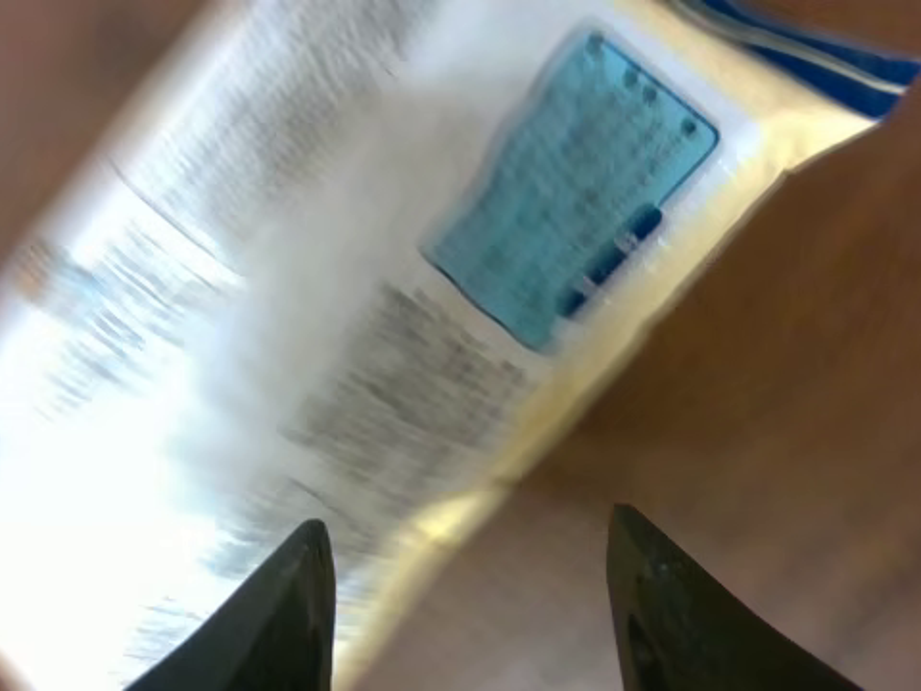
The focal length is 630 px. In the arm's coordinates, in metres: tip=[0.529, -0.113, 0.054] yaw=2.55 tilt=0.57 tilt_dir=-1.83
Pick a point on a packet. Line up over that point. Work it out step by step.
Packet: at (403, 202)
Going straight down, the gripper lands at: (505, 509)
Offset right in the picture ≈ -0.027 m
Offset up in the picture ≈ 0.080 m
Picture right, in the arm's axes = (cos(yaw), sin(yaw)) = (cos(2.55), sin(2.55)) = (-0.830, 0.558)
Picture up, in the arm's axes = (-sin(yaw), cos(yaw)) = (-0.558, -0.830)
Move = offset right × picture right + offset up × picture up = -0.027 × (-0.830, 0.558) + 0.080 × (-0.558, -0.830) = (-0.022, -0.081) m
Target = tip + move = (0.529, -0.113) + (-0.022, -0.081) = (0.507, -0.194) m
Distance to move = √((-0.022)² + (-0.081)²) = 0.084 m
Already lined up (within 0.02 m)? 0.084 ≥ 0.02, so no
